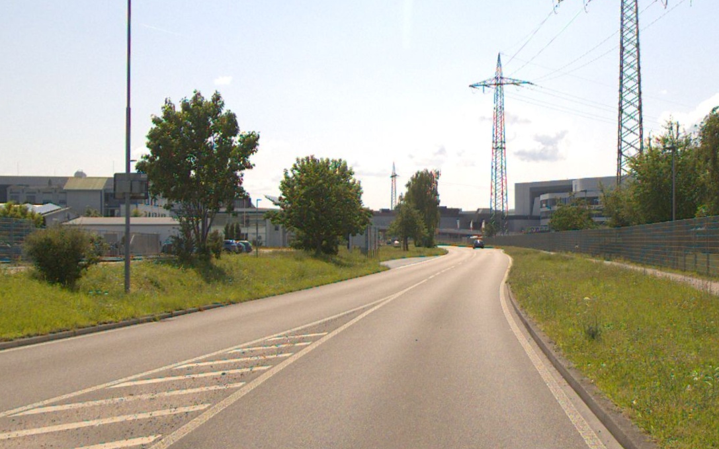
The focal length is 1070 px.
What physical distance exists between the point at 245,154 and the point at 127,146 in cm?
1505

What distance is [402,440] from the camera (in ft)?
27.3

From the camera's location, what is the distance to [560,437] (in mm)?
8257

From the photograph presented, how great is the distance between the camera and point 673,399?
335 inches

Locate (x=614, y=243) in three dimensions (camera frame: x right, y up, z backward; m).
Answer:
(16.42, -1.16, -67.64)

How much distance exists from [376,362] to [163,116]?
3035 centimetres

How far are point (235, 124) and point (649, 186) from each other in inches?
1155

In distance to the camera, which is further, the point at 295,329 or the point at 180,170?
the point at 180,170

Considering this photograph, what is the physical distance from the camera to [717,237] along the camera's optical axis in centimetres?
3422

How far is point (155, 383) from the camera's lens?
12.0 m

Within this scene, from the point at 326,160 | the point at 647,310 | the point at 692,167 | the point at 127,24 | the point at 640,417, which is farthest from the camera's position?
the point at 326,160

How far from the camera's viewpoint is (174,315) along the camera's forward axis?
23.5 metres

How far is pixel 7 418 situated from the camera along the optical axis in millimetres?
9721

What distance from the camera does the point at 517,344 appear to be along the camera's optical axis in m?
15.6

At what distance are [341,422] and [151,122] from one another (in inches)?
1362

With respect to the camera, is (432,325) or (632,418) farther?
(432,325)

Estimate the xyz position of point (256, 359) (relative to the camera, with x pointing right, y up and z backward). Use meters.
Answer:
(-1.34, -1.69, -14.24)

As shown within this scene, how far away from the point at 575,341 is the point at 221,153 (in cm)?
2934

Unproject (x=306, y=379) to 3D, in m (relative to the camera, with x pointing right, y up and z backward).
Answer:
(-0.59, -1.67, -12.21)

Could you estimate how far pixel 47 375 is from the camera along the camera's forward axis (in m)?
12.9

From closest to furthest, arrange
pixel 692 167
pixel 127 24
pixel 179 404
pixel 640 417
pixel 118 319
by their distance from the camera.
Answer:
pixel 640 417, pixel 179 404, pixel 118 319, pixel 127 24, pixel 692 167

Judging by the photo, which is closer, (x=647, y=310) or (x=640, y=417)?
(x=640, y=417)

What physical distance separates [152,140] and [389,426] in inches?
1370
